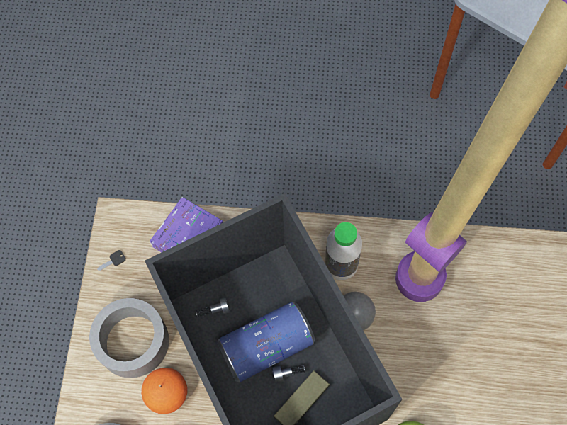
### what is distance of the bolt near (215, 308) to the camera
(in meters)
1.136 meters.

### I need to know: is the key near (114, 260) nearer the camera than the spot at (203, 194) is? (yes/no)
Yes.

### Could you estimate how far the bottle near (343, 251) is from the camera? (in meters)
1.074 meters.

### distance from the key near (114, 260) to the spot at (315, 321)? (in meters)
0.313 meters.

